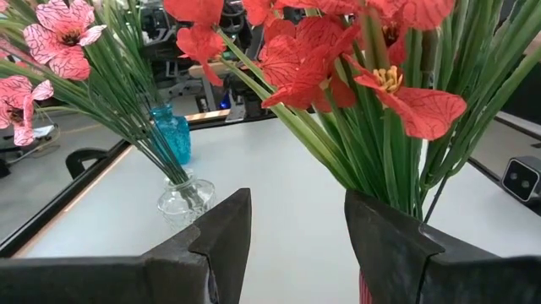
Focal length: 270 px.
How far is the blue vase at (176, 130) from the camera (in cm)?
58.7
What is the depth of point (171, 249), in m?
0.061
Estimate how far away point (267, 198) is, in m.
0.459
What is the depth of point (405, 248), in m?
0.066
